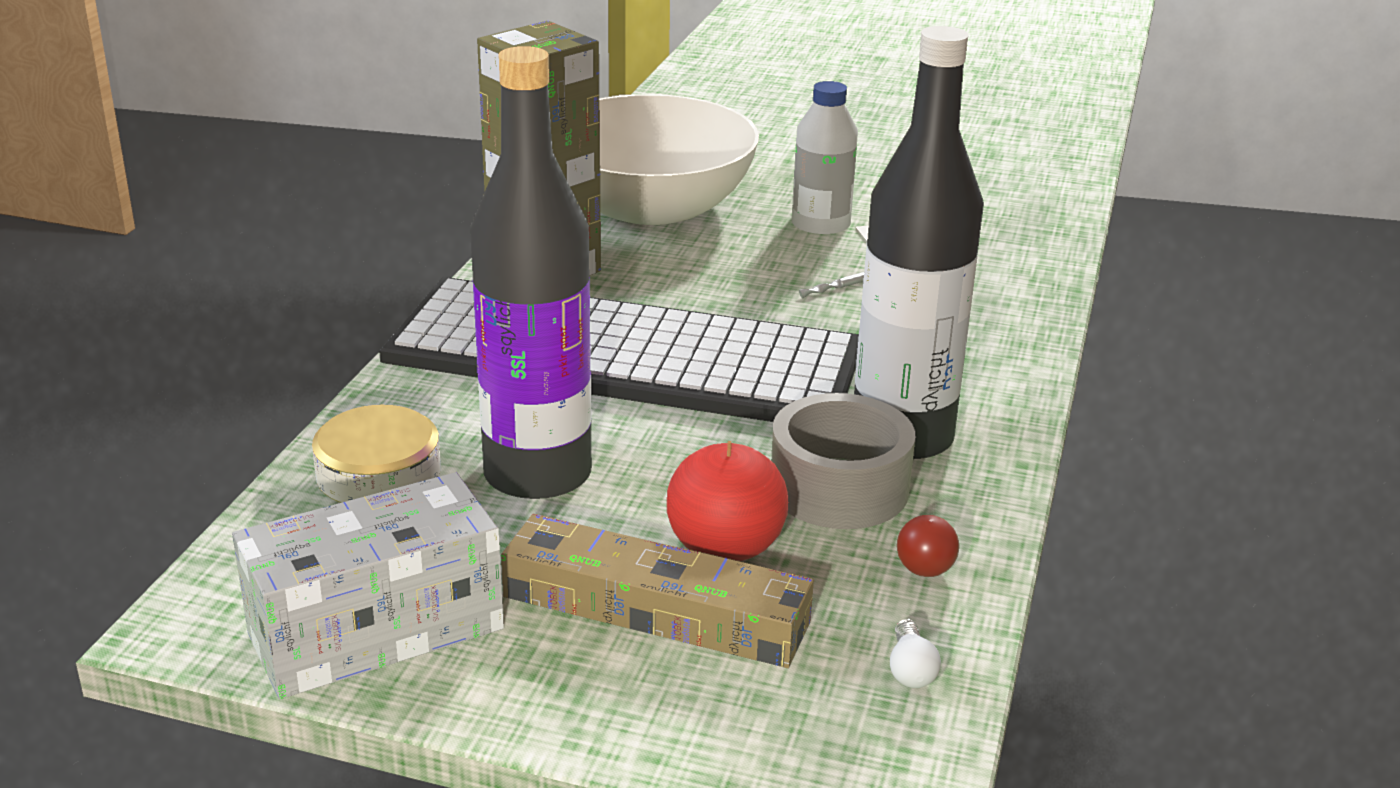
Give the depth of the box at x=658, y=589 relative to the camera. Roughly is fine. Answer: 1.0 m
Distance from camera: which is greater, the bowl at x=670, y=149 or the bottle at x=531, y=300? Answer: The bowl
Find the distance between the surface at x=763, y=580 and the camera. Roughly is fine. Answer: 1.0 m
How much farther away does the surface at x=700, y=267 sit than the surface at x=676, y=402? Roughly is fine. Answer: 0.2 m
which one closer to camera, the surface at x=625, y=118 or the surface at x=603, y=388? Answer: The surface at x=603, y=388
